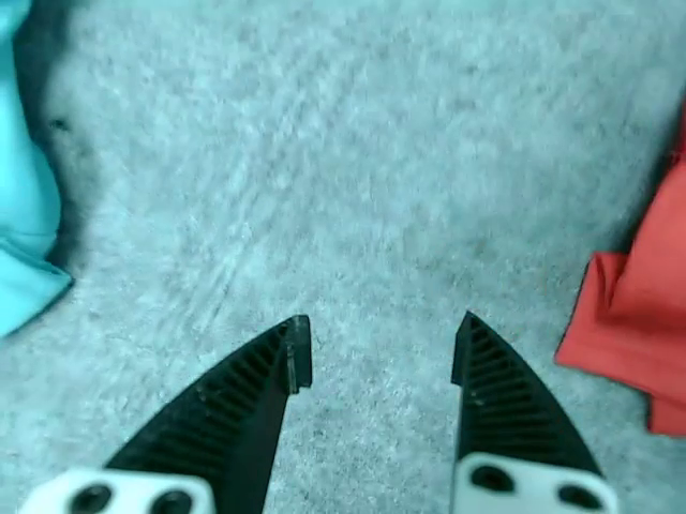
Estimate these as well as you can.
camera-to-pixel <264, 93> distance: 0.216 m
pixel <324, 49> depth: 0.210 m
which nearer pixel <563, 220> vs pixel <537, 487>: pixel <537, 487>
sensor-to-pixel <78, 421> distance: 0.255 m
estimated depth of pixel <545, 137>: 0.213 m
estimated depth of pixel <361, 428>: 0.236 m
